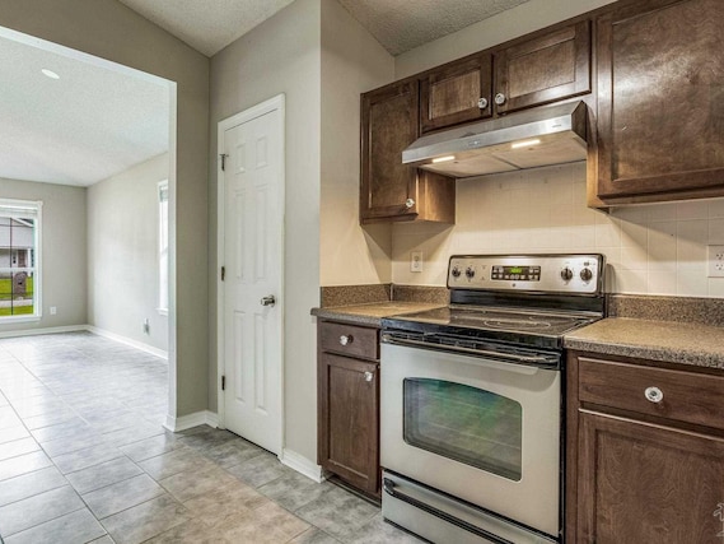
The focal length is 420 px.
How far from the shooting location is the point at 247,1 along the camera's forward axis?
2.54 meters

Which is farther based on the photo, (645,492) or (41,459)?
(41,459)

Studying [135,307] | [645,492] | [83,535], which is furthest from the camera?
[135,307]

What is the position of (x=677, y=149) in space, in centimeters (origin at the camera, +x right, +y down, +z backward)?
(114, -44, -145)

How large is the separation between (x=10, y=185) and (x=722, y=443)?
8718 millimetres

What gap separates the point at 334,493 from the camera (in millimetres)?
2179

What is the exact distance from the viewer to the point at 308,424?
2373mm

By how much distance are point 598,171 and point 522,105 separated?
1.52 ft

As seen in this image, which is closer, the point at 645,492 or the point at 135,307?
the point at 645,492

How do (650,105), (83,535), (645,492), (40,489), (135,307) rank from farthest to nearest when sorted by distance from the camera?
1. (135,307)
2. (40,489)
3. (83,535)
4. (650,105)
5. (645,492)

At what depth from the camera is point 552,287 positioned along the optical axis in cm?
198

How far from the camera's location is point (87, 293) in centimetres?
743

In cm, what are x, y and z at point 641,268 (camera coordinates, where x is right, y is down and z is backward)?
(125, -2, -180)

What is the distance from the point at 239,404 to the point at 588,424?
2.26 m

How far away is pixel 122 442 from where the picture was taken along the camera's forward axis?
9.32ft

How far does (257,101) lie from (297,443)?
216 cm

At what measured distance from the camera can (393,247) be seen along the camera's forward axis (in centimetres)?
277

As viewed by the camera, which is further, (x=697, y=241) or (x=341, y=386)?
(x=341, y=386)

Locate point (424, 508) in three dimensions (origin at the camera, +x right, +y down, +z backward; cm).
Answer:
(27, 102, -178)

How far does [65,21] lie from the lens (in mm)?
2469

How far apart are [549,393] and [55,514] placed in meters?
2.31

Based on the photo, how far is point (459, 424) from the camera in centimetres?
169

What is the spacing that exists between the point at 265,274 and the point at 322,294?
1.87 feet
